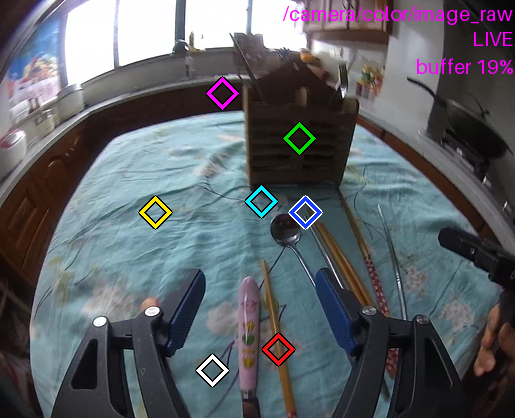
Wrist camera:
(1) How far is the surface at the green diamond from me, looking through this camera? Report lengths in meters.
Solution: 0.266
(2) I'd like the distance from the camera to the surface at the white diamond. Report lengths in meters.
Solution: 0.135
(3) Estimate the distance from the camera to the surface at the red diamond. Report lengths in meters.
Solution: 0.152
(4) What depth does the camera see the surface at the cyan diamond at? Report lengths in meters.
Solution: 0.291
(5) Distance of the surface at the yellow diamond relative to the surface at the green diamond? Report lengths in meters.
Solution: 0.231
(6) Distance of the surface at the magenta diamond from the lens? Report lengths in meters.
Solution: 0.995
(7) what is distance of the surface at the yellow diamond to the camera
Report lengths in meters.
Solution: 0.265
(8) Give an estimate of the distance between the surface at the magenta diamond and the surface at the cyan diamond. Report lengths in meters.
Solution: 1.006
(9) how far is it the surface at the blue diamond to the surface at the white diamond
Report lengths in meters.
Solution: 0.228
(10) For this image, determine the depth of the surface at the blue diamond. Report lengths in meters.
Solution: 0.282
